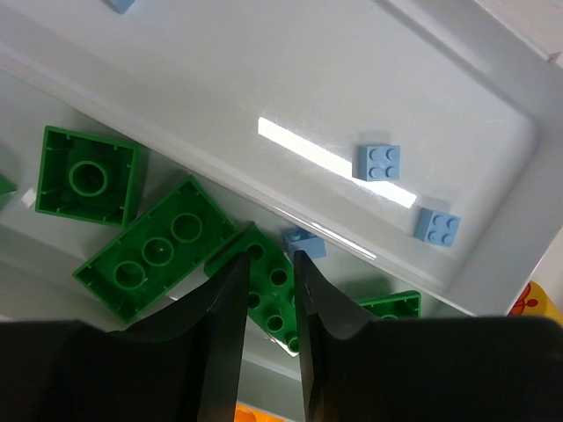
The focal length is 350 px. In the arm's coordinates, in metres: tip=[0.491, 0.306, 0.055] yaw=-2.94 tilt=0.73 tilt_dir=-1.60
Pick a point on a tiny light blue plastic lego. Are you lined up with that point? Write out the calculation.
Tiny light blue plastic lego: pixel (436, 228)
Spot straight below the gripper: (268, 254)
Gap right in the picture: about 0.082 m
Gap up in the picture: about 0.008 m
Picture right, in the arm's axes = (cos(yaw), sin(yaw)) = (cos(-2.94), sin(-2.94)) = (-0.980, -0.200)
Picture up, in the arm's axes = (-sin(yaw), cos(yaw)) = (0.200, -0.980)
Move = gap right * picture right + gap up * picture up = 0.082 * (-0.980, -0.200) + 0.008 * (0.200, -0.980) = (-0.079, -0.024) m
New position = tip + move = (0.491, 0.306) + (-0.079, -0.024) = (0.412, 0.282) m
Length of the move = sqrt((-0.079)^2 + (-0.024)^2) = 0.083 m
Lined up (within 0.02 m)? 0.083 >= 0.02, so no
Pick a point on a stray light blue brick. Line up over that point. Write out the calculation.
Stray light blue brick: pixel (297, 239)
Spot straight below the gripper: (268, 254)
Gap right in the picture: about 0.014 m
Gap up in the picture: about 0.006 m
Picture right, in the arm's axes = (cos(yaw), sin(yaw)) = (cos(-2.94), sin(-2.94)) = (-0.980, -0.200)
Picture up, in the arm's axes = (-sin(yaw), cos(yaw)) = (0.200, -0.980)
Move = gap right * picture right + gap up * picture up = 0.014 * (-0.980, -0.200) + 0.006 * (0.200, -0.980) = (-0.013, -0.009) m
New position = tip + move = (0.491, 0.306) + (-0.013, -0.009) = (0.478, 0.297) m
Length of the move = sqrt((-0.013)^2 + (-0.009)^2) = 0.016 m
Lined up before moving (within 0.02 m)? 0.016 < 0.02, so yes
